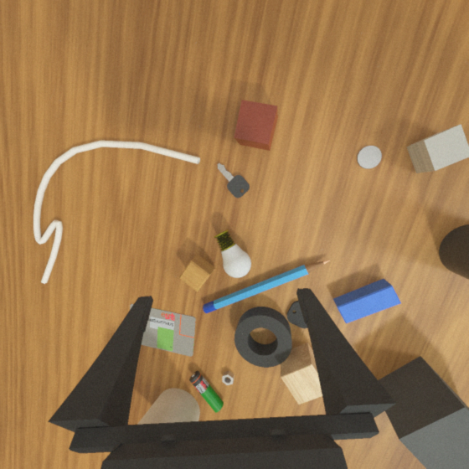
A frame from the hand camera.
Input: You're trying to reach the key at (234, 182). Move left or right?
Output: right
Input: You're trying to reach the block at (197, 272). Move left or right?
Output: left
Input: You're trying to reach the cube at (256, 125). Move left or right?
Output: right
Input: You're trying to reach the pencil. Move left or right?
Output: right
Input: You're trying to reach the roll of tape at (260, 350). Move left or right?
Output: right
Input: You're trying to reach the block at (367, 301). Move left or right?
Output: right
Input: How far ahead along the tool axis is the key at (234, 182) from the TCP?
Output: 135 mm
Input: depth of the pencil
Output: 238 mm
